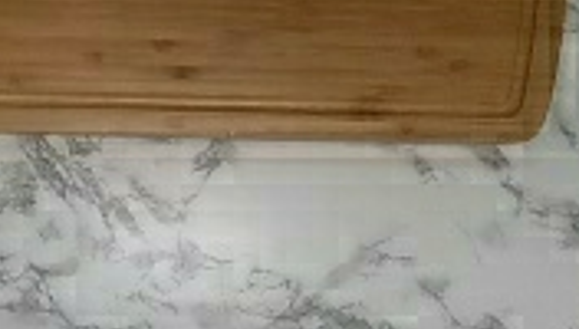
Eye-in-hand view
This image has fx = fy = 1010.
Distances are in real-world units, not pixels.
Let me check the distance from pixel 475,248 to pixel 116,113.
0.224 m

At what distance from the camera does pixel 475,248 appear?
0.614 m

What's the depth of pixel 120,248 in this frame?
0.586 m

